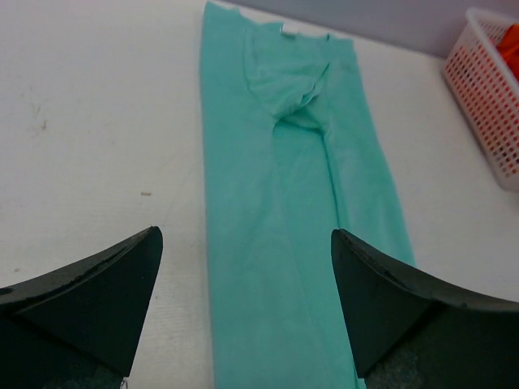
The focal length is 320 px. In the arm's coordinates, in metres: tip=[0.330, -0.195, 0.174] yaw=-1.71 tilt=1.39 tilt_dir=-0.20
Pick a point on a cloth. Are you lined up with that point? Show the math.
Cloth: pixel (296, 166)
Going straight down, the gripper lands at: (196, 299)
Error right in the image ≈ 0.106 m
Error up in the image ≈ 0.167 m
Image right, in the arm's axes = (cos(yaw), sin(yaw)) = (cos(-1.71), sin(-1.71)) = (-0.139, -0.990)
Image up, in the arm's axes = (-sin(yaw), cos(yaw)) = (0.990, -0.139)
Move = error right × image right + error up × image up = 0.106 × (-0.139, -0.990) + 0.167 × (0.990, -0.139) = (0.151, -0.128) m
Target = tip + move = (0.330, -0.195) + (0.151, -0.128) = (0.481, -0.323) m
Length of the move = √(0.151² + (-0.128)²) = 0.198 m
Lined up (within 0.02 m)? 0.198 ≥ 0.02, so no
